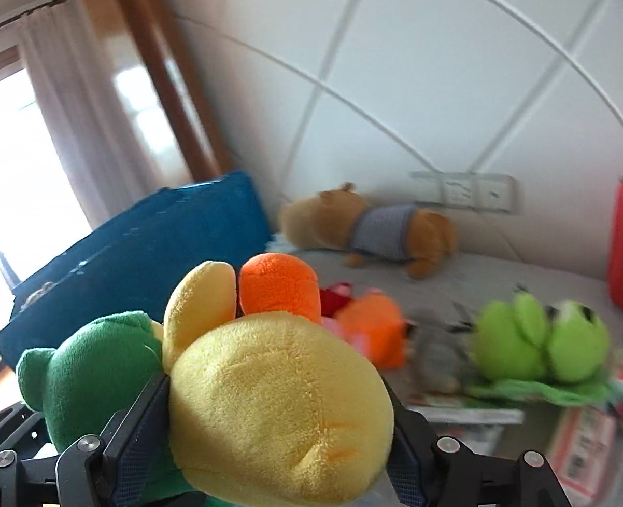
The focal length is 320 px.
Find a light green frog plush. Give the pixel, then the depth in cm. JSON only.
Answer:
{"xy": [541, 345], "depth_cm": 30.4}

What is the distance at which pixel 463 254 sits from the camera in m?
0.682

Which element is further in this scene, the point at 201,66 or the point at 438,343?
the point at 201,66

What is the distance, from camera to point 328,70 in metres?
0.707

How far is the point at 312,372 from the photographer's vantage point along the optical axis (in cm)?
8.1

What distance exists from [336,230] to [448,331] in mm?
424

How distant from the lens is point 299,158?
0.931 meters

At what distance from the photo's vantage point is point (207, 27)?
0.814 m

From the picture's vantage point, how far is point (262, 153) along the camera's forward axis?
1.007m

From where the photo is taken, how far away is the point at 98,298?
418 mm

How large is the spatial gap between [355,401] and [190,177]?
1.131 meters

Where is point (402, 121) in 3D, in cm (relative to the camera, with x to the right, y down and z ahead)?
(21.6, -30.7, 67.5)

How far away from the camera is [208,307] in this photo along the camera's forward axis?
0.115 metres

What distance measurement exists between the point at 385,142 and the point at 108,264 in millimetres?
650

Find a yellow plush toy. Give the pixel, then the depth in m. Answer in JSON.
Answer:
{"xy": [276, 407], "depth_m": 0.076}

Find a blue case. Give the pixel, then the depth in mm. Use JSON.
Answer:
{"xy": [152, 250], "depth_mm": 486}

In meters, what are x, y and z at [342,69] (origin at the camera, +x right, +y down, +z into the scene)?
(0.089, -0.449, 0.685)

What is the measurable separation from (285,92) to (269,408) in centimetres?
89.6

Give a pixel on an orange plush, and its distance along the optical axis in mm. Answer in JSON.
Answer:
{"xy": [370, 329], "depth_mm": 452}

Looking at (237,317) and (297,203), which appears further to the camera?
(297,203)

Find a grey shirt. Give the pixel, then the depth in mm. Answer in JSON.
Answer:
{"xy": [374, 230], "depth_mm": 706}

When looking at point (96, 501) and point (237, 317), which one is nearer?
point (96, 501)
